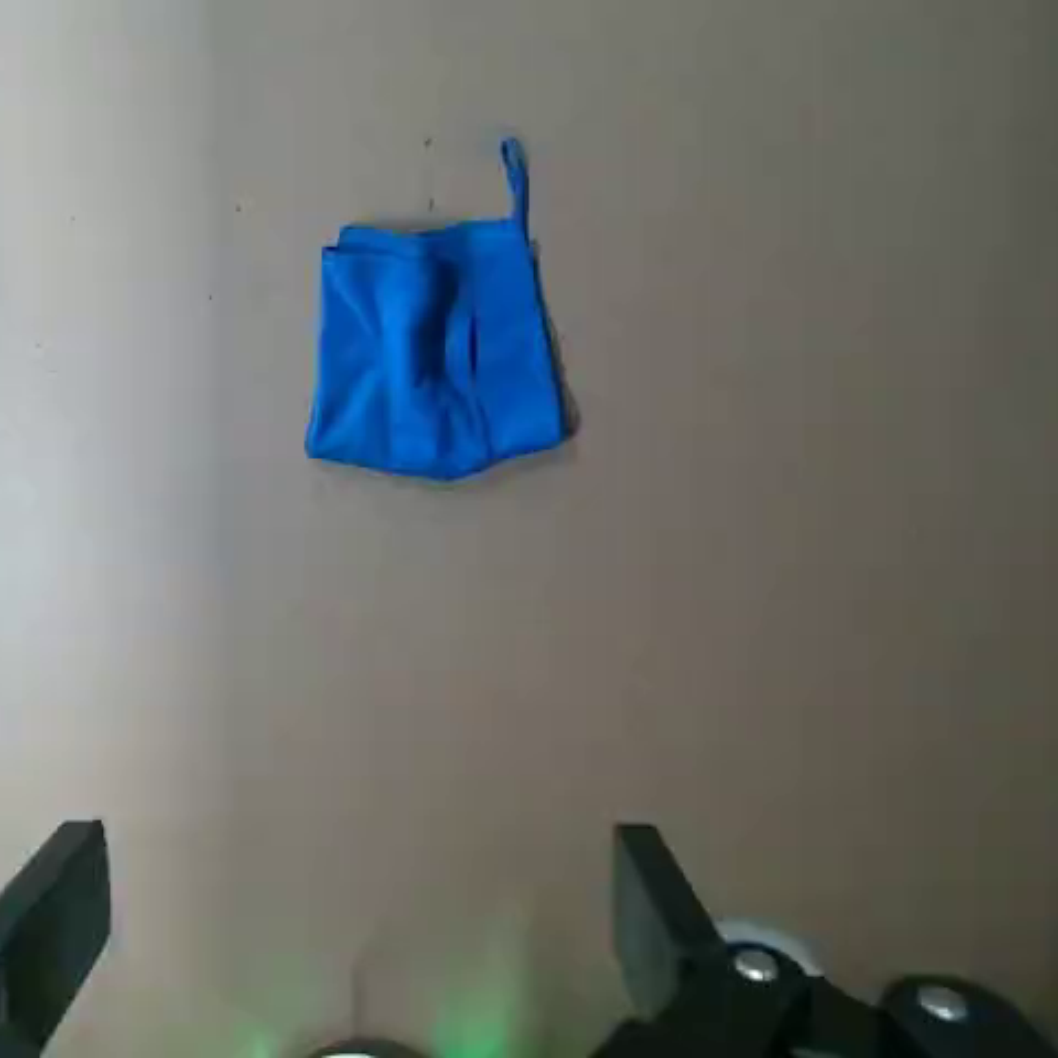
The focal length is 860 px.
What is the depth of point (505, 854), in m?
0.634
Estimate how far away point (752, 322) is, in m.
0.538
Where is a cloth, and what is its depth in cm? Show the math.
Location: (437, 373)
Endpoints: (320, 333), (540, 300)
Apparent size = √((540 - 320)² + (333 - 300)²) = 222 px
Actual size ≈ 13.8 cm
Distance from the camera = focal length · actual size / apparent size = 860 · 13.8 / 222 = 53.5 cm
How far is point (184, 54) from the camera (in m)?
0.498
